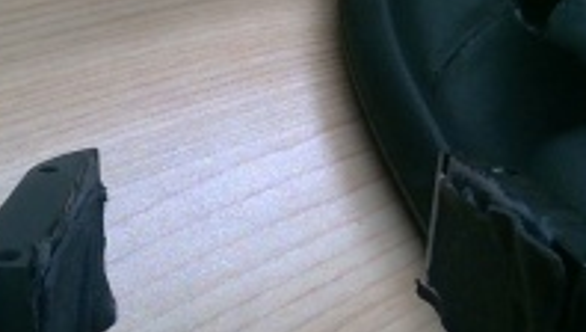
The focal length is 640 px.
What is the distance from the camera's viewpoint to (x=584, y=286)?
0.251 ft

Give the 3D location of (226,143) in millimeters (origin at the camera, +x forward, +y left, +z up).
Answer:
(173, 18, 6)

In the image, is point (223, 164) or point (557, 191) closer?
point (223, 164)

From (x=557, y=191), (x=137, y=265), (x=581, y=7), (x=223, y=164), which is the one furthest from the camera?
(x=581, y=7)

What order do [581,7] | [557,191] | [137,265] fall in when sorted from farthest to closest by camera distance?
[581,7] > [557,191] > [137,265]

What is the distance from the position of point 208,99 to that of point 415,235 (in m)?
0.07

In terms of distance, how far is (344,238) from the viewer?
17.5cm

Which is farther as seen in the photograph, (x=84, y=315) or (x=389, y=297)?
(x=389, y=297)

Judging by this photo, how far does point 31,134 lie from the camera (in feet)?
0.50

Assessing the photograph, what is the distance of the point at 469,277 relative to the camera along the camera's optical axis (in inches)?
3.89

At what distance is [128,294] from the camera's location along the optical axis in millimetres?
146

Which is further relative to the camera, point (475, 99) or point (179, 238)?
point (475, 99)

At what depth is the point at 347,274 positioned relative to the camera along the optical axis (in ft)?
0.56

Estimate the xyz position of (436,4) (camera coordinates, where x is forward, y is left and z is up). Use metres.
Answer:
(0.201, -0.042, 0.048)

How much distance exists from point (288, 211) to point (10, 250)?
0.346ft

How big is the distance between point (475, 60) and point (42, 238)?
0.510ft

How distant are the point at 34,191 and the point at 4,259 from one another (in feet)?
0.06

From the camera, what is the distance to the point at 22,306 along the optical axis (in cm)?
6.9

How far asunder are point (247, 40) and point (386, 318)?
0.09 m

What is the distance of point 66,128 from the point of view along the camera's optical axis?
15.7 cm

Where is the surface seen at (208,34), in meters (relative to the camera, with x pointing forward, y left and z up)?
(0.186, 0.025, 0.038)

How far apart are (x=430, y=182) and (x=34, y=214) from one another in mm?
114

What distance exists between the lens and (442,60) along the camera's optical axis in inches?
7.59
